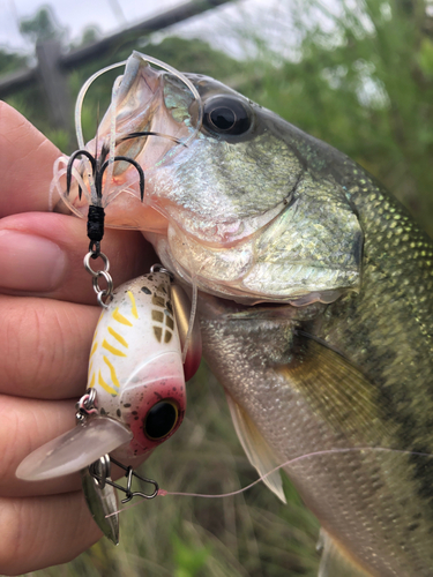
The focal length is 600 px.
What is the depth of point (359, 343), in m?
0.125
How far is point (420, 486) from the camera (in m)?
0.133
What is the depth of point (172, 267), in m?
0.117
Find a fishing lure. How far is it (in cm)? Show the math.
Location: (124, 375)
Edge pixels: (106, 534), (141, 171)
Size in the image = √((141 - 106)² + (534 - 171)²) = 365 px
Physical size ≈ 6.3 cm
Distance = focal length · physical size / size in the image = 600 · 6.3 / 365 = 10.4 cm
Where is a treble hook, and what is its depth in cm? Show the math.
Location: (101, 172)
Edge pixels: (66, 169), (143, 175)
Size in the image = √((143 - 66)² + (175 - 169)²) = 77 px
Physical size ≈ 1.4 cm
Distance = focal length · physical size / size in the image = 600 · 1.4 / 77 = 10.9 cm
